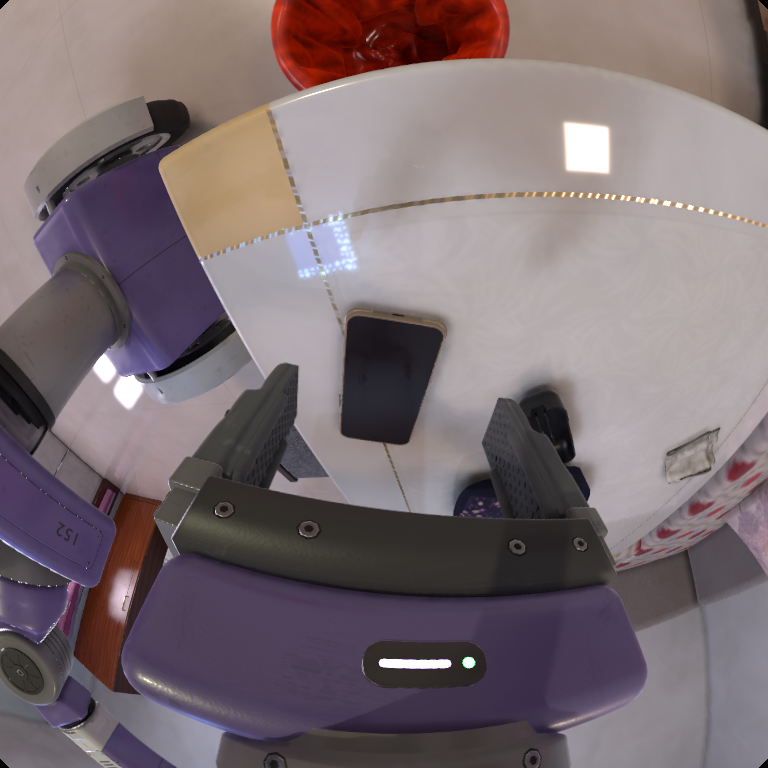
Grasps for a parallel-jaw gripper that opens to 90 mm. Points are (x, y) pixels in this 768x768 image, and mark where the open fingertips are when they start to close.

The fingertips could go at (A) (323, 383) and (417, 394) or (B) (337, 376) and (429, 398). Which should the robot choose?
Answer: B

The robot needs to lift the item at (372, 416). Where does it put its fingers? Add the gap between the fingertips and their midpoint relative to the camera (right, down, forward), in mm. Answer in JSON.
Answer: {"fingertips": [[336, 378], [431, 392]], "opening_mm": 90, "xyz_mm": [1, 2, 301]}

